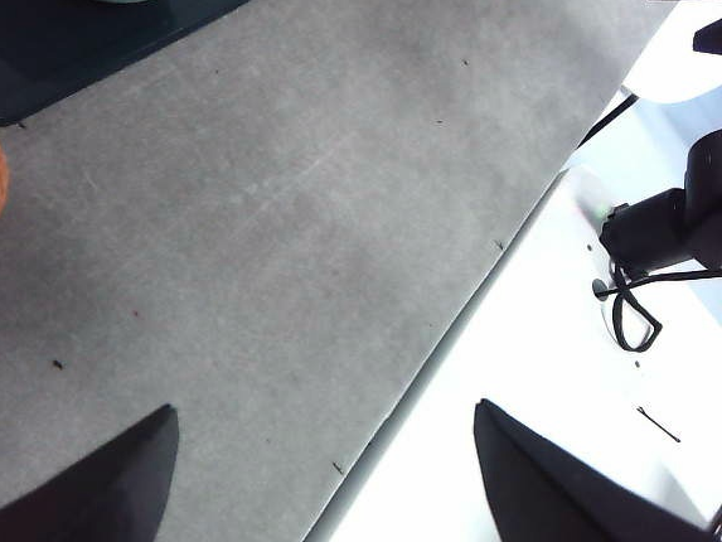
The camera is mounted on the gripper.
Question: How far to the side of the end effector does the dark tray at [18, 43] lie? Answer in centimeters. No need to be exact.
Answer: Left: 16cm.

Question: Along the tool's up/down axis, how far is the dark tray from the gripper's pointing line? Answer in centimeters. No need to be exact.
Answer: Up: 8cm.

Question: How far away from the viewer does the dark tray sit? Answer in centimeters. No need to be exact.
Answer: About 30cm.

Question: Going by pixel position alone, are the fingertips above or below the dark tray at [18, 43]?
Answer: Below.

